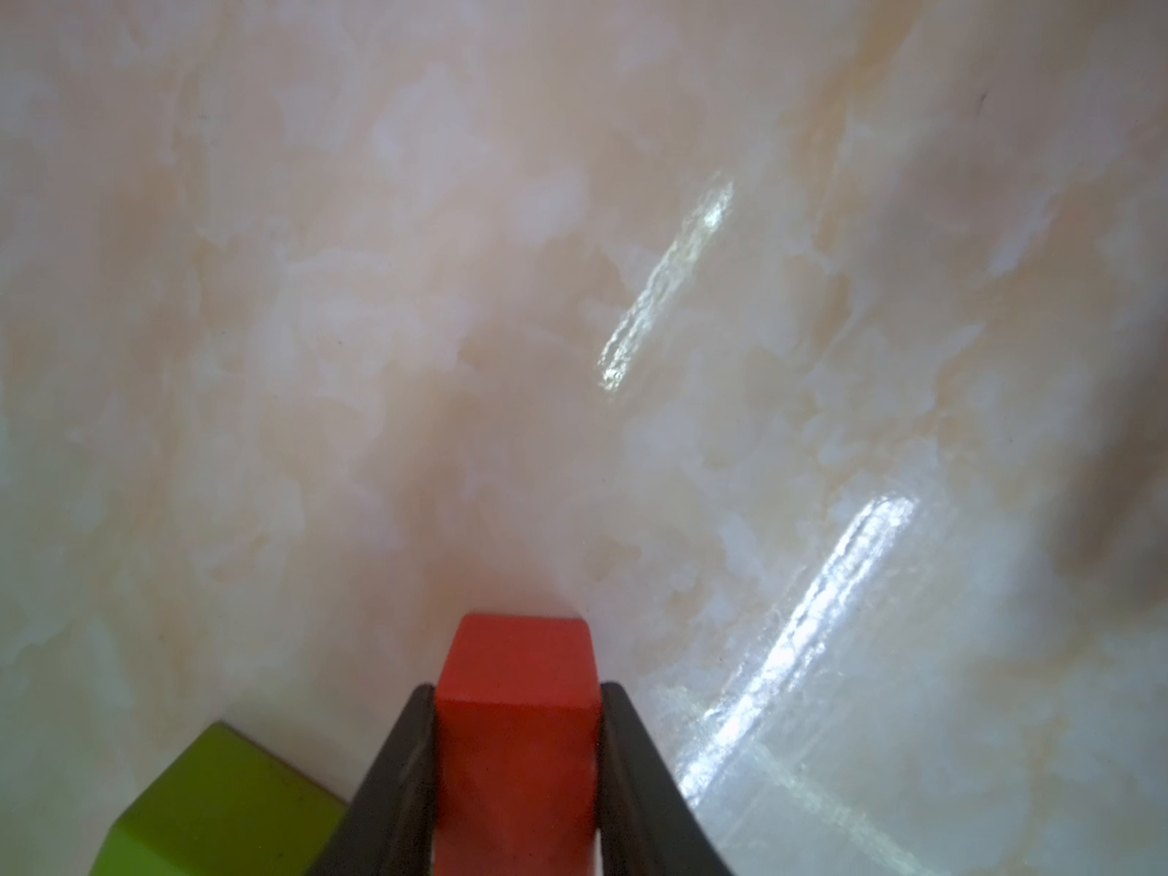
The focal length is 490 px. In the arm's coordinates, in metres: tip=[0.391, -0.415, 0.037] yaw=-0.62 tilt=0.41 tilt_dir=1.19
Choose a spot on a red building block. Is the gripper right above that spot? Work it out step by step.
Red building block: at (516, 728)
Where the gripper would land: (518, 706)
Error right in the image ≈ 0.000 m
Error up in the image ≈ 0.005 m, ignoring height (the point only appears below the landing spot because of the viewpoint)
Image right, in the arm's axes = (cos(yaw), sin(yaw)) = (cos(-0.62), sin(-0.62)) = (0.814, -0.581)
Image up, in the arm's axes = (-sin(yaw), cos(yaw)) = (0.581, 0.814)
Move = error right * image right + error up * image up = 0.000 * (0.814, -0.581) + 0.005 * (0.581, 0.814) = (0.003, 0.004) m
Target = tip + move = (0.391, -0.415) + (0.003, 0.004) = (0.394, -0.411) m
Distance to move = sqrt(0.003^2 + 0.004^2) = 0.005 m
Lined up (within 0.02 m)? 0.005 < 0.02, so yes
